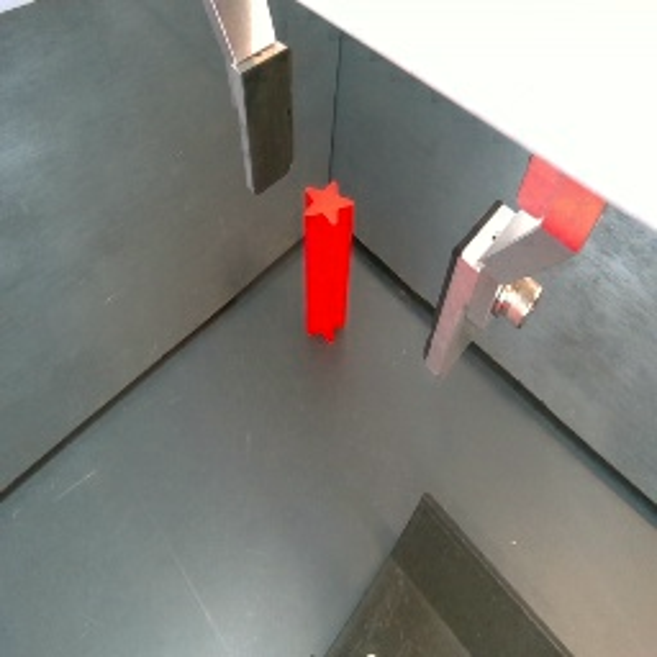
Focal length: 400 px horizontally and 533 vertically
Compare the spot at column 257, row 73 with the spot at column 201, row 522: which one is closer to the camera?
the spot at column 257, row 73

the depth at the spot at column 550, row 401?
31 centimetres

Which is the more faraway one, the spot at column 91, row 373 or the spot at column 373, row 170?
the spot at column 373, row 170

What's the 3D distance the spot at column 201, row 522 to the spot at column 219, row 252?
17 centimetres

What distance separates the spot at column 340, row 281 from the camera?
32 centimetres

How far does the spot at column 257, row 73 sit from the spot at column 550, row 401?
29 centimetres

